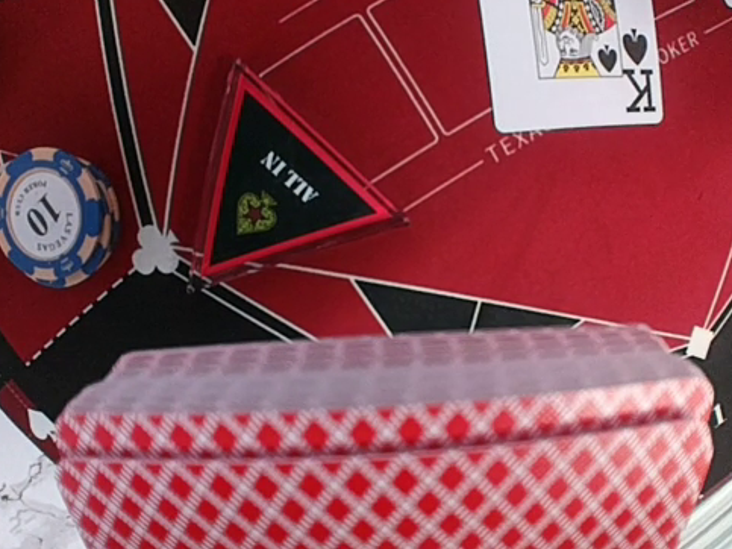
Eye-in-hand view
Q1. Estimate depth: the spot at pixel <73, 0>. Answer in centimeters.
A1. Approximately 12.7 centimeters.

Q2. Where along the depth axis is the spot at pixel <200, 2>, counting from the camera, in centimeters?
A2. I'd estimate 13.2 centimeters.

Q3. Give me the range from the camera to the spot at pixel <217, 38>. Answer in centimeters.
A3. Somewhere near 13.6 centimeters.

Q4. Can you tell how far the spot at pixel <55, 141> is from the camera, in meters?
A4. Roughly 0.140 meters.

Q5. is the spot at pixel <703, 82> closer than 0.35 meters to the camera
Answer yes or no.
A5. yes

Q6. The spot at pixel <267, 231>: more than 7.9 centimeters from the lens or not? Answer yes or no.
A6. yes

